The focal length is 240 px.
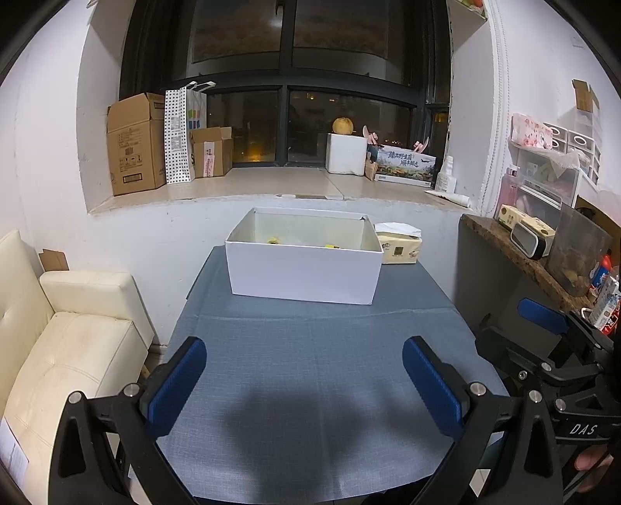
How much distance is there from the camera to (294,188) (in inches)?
28.11

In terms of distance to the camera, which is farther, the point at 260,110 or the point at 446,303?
the point at 260,110

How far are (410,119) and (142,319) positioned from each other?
5.281 ft

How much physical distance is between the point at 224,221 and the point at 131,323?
1.774ft

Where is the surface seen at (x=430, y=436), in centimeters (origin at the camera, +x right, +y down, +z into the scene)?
(16.8, 22.6, 23.1)

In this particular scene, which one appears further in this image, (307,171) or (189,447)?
(307,171)

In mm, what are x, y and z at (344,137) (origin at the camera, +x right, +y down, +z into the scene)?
(160, -559, 898)

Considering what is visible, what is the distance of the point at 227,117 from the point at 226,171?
12.54 inches

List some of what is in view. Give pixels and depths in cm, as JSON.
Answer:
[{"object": "worktop", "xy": [311, 369], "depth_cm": 33.4}, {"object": "white box", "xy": [305, 272], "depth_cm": 43.0}]

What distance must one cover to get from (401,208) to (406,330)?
444 millimetres

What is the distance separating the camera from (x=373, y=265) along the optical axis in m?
0.414

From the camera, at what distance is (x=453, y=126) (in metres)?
0.756

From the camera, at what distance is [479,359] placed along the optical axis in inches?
13.17

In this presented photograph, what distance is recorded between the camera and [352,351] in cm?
36.7

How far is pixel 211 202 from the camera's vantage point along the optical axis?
2.083 feet

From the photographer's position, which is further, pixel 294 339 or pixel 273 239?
pixel 273 239

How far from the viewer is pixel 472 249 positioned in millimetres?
821

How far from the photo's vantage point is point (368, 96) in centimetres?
94.0
